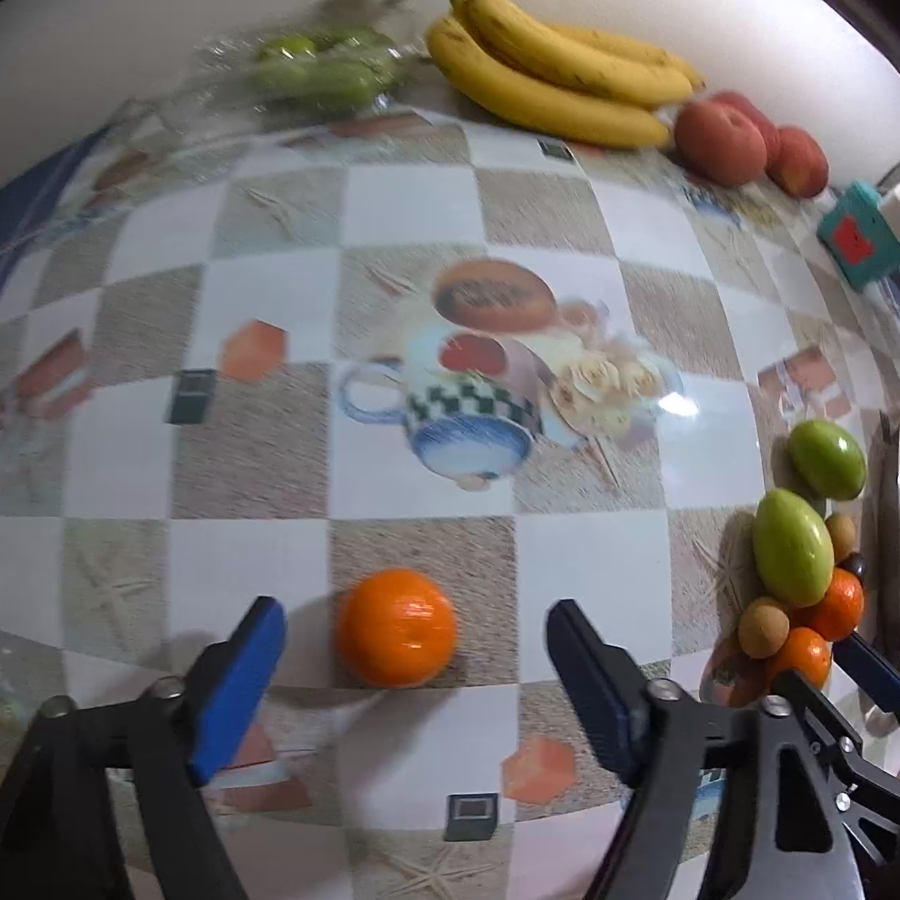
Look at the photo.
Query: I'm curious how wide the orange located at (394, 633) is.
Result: Approximately 3.5cm.
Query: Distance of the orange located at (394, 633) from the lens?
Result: Close to 11.2cm.
